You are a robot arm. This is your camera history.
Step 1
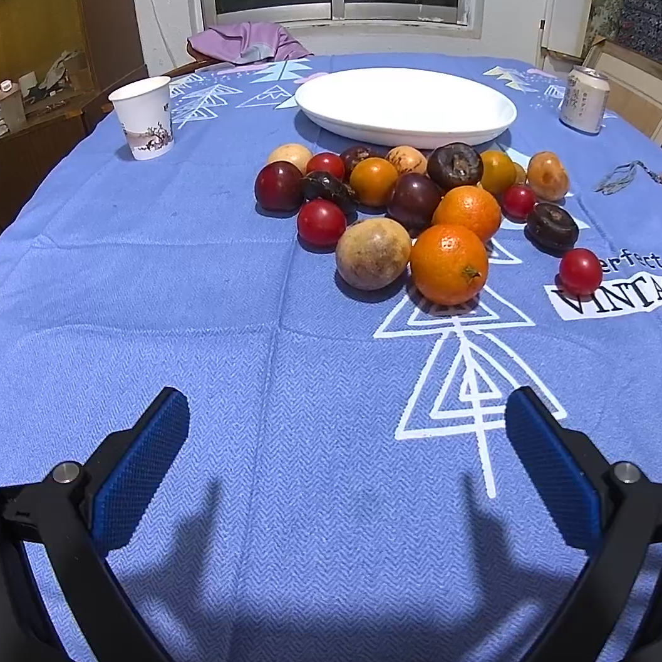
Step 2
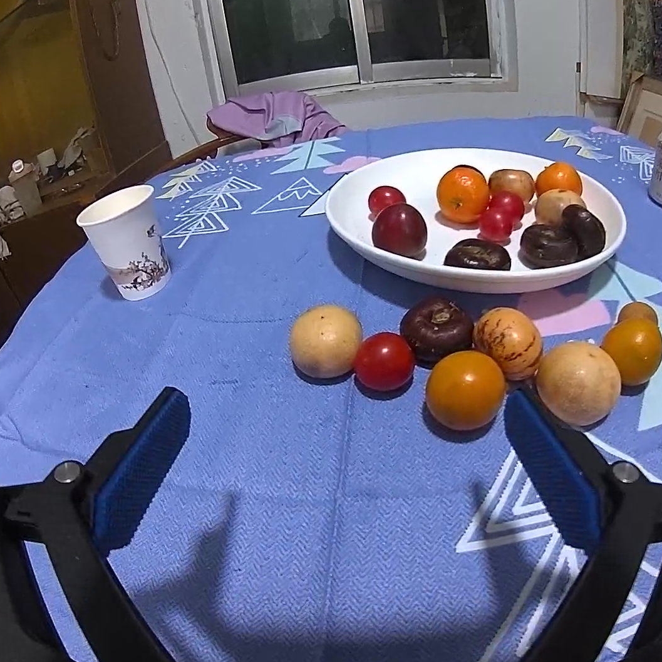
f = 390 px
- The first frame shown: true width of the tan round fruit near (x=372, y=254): 4.2 centimeters
